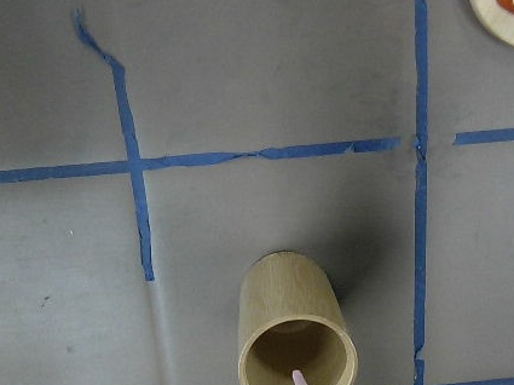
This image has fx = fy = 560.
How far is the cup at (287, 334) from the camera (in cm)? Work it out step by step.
Physical span ≈ 7.6 cm
Opposite edges: (238, 334), (347, 334)
Span in pixels = 347 - 238 = 109 px
Depth = focal length · physical span / span in pixels = 560 · 7.6 / 109 = 39.0 cm
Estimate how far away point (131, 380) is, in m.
0.519
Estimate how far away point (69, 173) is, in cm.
45.7
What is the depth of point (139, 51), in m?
0.431
